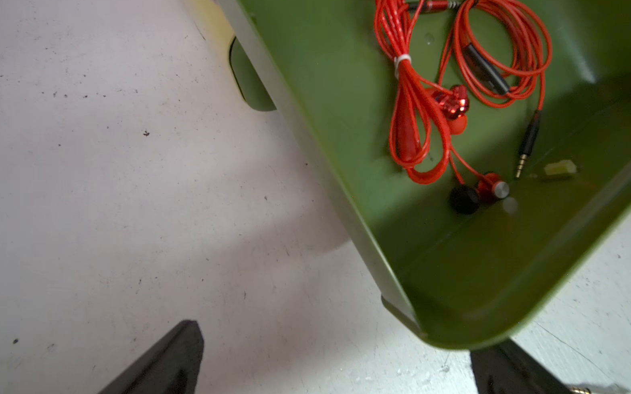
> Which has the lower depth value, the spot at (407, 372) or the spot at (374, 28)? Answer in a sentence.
Of the spot at (407, 372) and the spot at (374, 28), nearest the camera position is the spot at (374, 28).
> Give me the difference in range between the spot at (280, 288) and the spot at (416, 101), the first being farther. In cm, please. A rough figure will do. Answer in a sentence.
Taking the spot at (416, 101) as the reference, the spot at (280, 288) is farther away by 5 cm.
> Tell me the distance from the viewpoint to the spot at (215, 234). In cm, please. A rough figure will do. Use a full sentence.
The distance between the camera and the spot at (215, 234) comes out to 18 cm.
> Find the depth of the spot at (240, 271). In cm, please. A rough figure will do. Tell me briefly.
The spot at (240, 271) is at a depth of 18 cm.
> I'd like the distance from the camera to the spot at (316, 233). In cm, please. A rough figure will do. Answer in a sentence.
In this image, the depth of the spot at (316, 233) is roughly 18 cm.
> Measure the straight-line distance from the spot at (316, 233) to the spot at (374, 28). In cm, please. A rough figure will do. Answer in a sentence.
In the real scene, the spot at (316, 233) and the spot at (374, 28) are separated by 12 cm, point to point.
